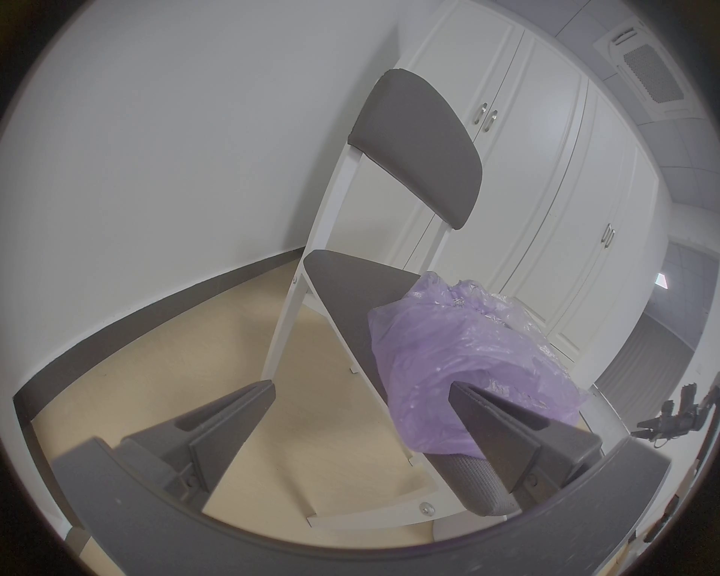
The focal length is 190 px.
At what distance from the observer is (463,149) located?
34.1 cm

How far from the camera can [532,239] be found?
0.593 meters

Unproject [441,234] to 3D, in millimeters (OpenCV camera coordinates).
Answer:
(223, -148, 493)

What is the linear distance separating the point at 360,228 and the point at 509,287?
2.143 feet

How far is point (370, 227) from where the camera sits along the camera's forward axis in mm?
715

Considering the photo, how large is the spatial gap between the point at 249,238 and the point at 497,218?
99.4 centimetres

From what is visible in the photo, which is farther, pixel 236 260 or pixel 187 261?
pixel 236 260

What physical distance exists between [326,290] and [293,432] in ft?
1.388

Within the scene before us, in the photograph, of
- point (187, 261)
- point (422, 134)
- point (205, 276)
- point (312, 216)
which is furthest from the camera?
point (312, 216)

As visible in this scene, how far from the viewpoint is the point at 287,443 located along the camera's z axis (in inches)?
14.80

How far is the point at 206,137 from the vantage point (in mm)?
335

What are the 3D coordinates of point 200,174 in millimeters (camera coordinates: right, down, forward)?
(-435, -312, 389)

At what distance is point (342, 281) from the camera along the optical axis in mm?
242

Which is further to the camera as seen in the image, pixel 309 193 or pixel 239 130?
pixel 309 193

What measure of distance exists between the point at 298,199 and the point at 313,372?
83.8 centimetres

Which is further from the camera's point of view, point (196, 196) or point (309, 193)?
point (309, 193)

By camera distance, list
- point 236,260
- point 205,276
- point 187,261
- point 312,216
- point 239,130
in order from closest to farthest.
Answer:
1. point 239,130
2. point 187,261
3. point 205,276
4. point 236,260
5. point 312,216

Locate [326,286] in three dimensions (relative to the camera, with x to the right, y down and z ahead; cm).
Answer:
(-4.1, -0.3, 23.5)

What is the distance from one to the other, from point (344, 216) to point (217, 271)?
0.539 m

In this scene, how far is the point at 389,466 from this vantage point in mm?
417

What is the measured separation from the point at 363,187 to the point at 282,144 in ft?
1.216

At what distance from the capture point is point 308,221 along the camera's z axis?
116.9 cm

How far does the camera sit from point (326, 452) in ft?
1.302
